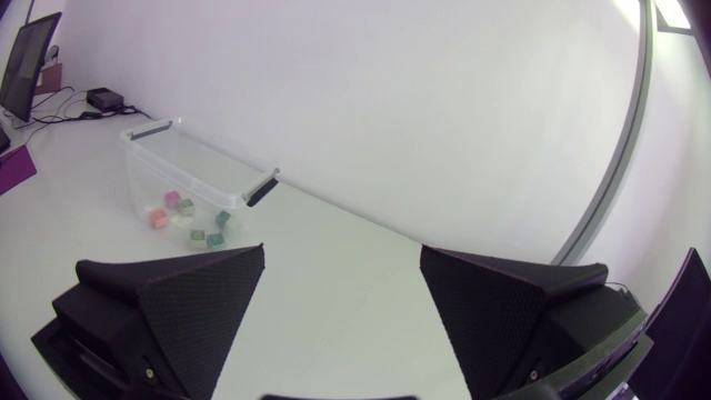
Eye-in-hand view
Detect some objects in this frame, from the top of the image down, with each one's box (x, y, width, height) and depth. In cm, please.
- clear plastic bin: [120, 119, 159, 132]; 29.7 cm
- pink cube: [164, 191, 17, 18]; 33.1 cm
- green cube: [178, 199, 18, 18]; 33.1 cm
- pink cube: [149, 208, 20, 21]; 37.0 cm
- green cube: [190, 230, 18, 20]; 36.5 cm
- green cube: [207, 233, 19, 17]; 36.0 cm

